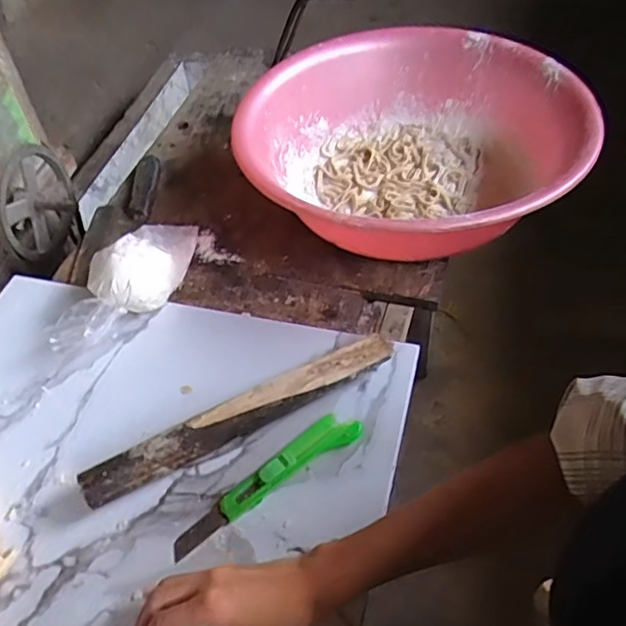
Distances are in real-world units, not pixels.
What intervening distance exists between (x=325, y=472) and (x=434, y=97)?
1.909 ft

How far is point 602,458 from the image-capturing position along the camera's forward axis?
1.134 feet

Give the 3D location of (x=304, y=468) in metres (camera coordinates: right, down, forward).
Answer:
(-0.008, 0.139, 0.530)

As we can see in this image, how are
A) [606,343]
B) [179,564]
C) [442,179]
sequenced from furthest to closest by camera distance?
[606,343] → [442,179] → [179,564]

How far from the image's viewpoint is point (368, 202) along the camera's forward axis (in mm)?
745

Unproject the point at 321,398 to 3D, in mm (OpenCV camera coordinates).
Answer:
(8, 81, 563)

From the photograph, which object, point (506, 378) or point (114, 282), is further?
point (506, 378)

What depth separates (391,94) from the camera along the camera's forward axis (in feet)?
2.93

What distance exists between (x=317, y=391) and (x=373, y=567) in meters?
0.19

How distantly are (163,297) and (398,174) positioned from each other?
34.6 cm

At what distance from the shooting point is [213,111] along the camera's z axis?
0.95 meters

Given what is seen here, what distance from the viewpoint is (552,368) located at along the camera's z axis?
153.7 cm

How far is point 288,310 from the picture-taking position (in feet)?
2.19

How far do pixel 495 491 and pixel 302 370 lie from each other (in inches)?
8.69

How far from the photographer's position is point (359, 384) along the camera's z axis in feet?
1.92

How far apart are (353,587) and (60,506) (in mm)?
283

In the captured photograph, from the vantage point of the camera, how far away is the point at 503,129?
81.2 centimetres

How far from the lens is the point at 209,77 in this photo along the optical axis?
3.334 ft

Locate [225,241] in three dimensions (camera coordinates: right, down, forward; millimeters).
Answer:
(-113, -92, 760)

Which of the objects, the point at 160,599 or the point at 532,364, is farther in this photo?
the point at 532,364

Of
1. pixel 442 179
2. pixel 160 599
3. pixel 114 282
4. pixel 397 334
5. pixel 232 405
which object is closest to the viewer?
pixel 160 599

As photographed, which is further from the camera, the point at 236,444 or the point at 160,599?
the point at 236,444

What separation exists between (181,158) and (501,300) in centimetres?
124.4
